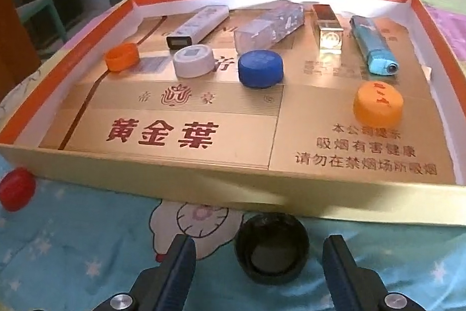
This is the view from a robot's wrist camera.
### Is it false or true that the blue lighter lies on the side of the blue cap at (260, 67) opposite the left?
True

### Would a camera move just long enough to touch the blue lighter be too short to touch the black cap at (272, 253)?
No

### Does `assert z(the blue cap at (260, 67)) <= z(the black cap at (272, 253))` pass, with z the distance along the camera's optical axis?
No

